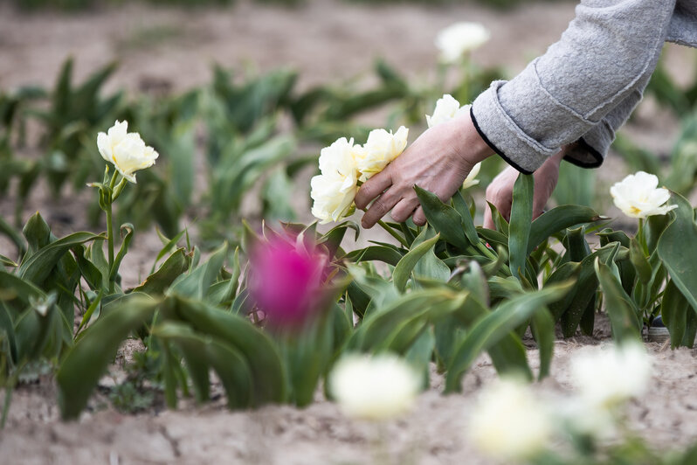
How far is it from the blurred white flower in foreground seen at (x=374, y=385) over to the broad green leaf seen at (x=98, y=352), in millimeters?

372 mm

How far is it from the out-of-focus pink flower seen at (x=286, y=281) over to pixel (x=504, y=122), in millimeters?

336 mm

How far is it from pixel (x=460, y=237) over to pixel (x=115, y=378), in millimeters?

432 mm

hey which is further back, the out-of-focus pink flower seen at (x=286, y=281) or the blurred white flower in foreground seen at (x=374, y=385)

the out-of-focus pink flower

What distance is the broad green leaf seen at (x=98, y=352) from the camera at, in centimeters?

116.5 cm

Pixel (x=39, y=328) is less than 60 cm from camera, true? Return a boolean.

false

